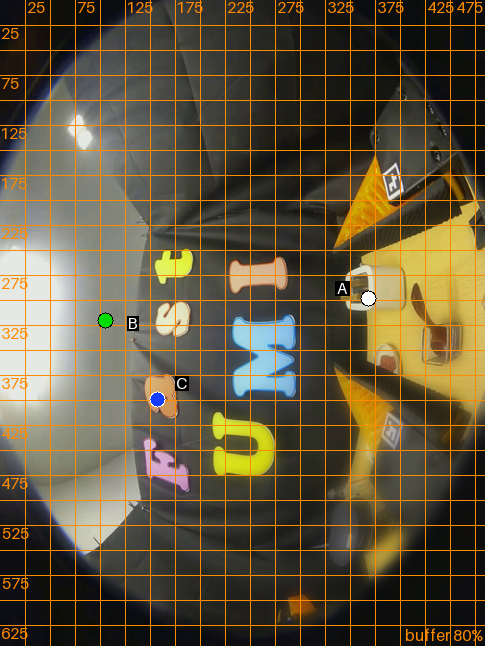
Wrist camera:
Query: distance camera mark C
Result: Approx. 109 cm.
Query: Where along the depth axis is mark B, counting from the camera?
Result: Approx. 230 cm.
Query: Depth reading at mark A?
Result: Approx. 48 cm.
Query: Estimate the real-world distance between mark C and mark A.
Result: Approx. 121 cm.
